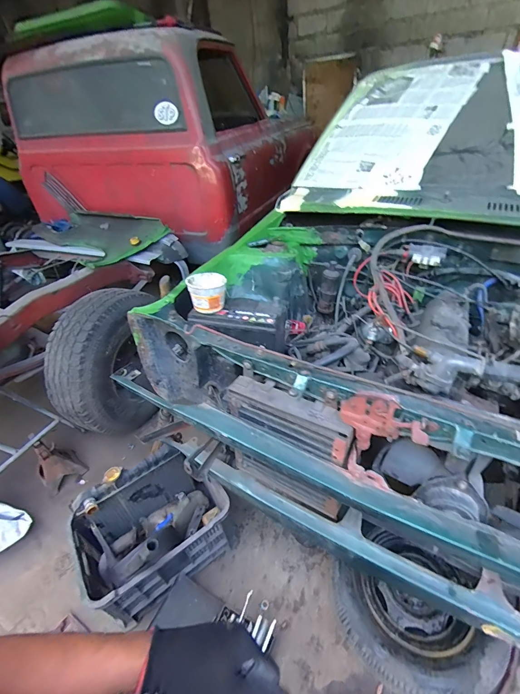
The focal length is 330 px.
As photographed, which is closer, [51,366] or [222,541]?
[222,541]

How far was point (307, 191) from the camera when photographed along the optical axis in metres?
1.395

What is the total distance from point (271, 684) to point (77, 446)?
1.902 meters

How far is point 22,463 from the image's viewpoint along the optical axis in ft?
5.381

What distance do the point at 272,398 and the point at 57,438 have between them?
5.461 ft

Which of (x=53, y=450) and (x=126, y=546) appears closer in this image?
(x=126, y=546)

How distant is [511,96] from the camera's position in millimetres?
1152

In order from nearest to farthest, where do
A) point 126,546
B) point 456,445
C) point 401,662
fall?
point 456,445, point 401,662, point 126,546

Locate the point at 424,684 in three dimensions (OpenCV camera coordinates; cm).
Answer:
(46.4, 95.3, 93.3)

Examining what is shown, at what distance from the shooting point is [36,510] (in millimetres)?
1639

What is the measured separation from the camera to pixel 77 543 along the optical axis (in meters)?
1.224

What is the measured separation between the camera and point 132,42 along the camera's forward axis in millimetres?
1678

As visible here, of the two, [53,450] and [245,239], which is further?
[53,450]

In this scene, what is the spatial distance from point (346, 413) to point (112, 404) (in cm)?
134.1

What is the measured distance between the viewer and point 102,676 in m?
0.321

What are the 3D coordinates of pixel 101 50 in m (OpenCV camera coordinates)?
(-0.783, -1.465, 1.636)

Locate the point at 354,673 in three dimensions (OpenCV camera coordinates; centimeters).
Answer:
(30.5, 105.9, 107.2)

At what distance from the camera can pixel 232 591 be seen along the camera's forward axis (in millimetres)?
1275

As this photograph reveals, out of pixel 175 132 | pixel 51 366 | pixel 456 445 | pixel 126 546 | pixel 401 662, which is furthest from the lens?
pixel 175 132

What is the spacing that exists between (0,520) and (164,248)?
175.0 cm

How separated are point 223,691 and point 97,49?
2.349 metres

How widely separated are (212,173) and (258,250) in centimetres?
138.0

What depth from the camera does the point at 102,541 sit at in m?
1.212
